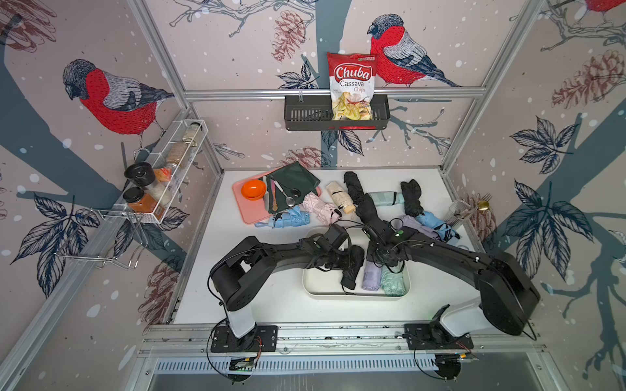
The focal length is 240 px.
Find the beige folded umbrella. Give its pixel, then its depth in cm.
(339, 196), 106.7 cm
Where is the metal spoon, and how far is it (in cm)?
(290, 201), 110.0 cm
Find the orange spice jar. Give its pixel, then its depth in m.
(147, 203), 0.628 m
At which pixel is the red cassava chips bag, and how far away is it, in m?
(352, 86), 0.840 m
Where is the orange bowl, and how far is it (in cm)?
(252, 190), 109.0 cm
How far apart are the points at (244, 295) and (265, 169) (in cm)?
85.9
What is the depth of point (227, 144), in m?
1.182
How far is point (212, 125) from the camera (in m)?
1.080
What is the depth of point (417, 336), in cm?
74.4
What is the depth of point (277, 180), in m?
1.168
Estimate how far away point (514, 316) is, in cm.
42.9
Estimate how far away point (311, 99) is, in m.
0.943
